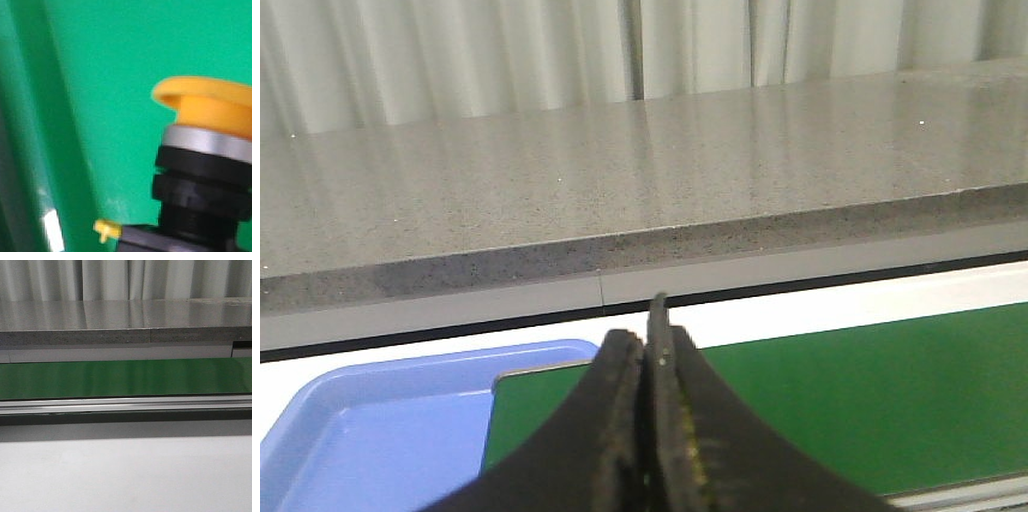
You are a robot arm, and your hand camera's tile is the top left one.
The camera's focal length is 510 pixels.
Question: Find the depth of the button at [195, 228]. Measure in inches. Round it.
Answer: 4

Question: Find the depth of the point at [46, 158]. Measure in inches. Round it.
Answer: 8

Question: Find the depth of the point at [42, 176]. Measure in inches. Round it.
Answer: 8

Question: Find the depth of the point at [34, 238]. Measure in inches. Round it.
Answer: 8

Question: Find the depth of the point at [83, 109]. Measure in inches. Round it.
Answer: 9

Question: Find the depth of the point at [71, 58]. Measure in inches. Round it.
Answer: 10

